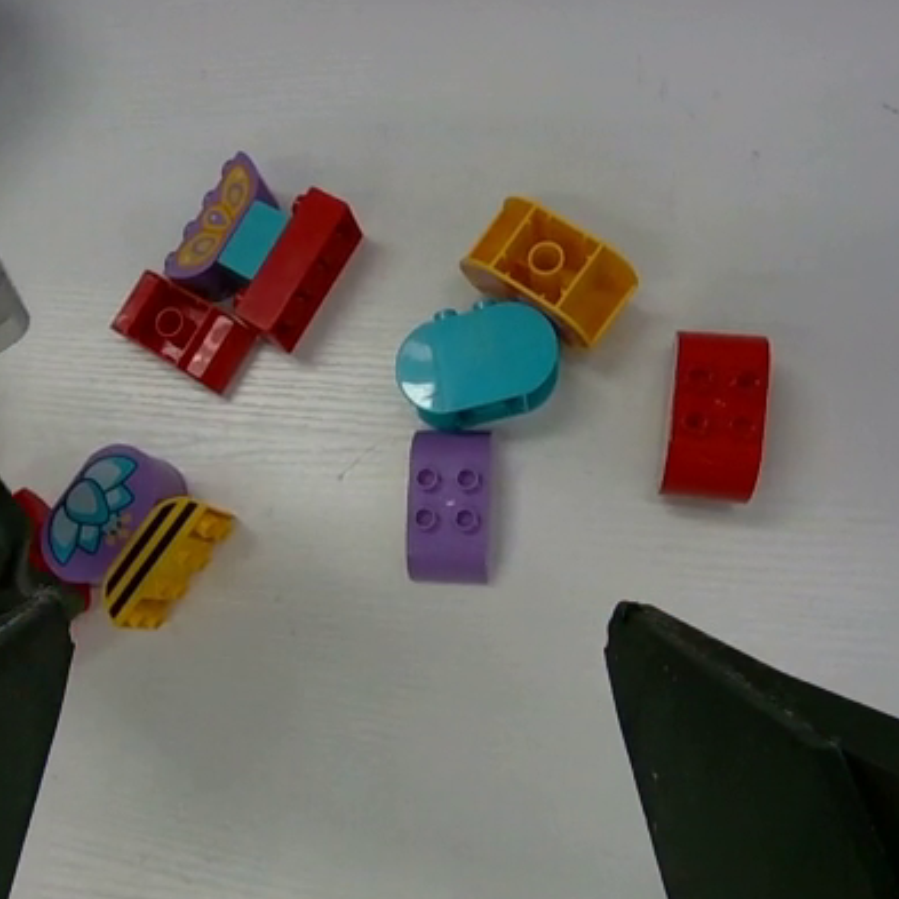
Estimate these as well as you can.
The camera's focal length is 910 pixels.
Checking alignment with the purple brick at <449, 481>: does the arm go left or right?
Right
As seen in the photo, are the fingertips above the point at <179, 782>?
Yes
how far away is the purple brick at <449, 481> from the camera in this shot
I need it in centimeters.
Approximately 35.6 centimetres
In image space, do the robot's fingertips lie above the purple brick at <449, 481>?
No
